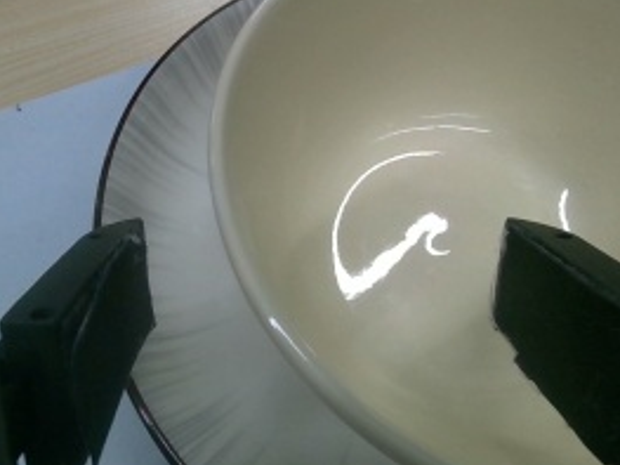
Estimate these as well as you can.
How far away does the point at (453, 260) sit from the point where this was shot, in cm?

15.3cm

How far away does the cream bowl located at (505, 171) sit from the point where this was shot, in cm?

15.8cm

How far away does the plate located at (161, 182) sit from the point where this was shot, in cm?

13.9cm

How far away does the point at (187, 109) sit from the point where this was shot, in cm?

14.9cm

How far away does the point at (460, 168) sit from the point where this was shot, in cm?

15.9cm

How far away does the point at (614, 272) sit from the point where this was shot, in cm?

7.9cm

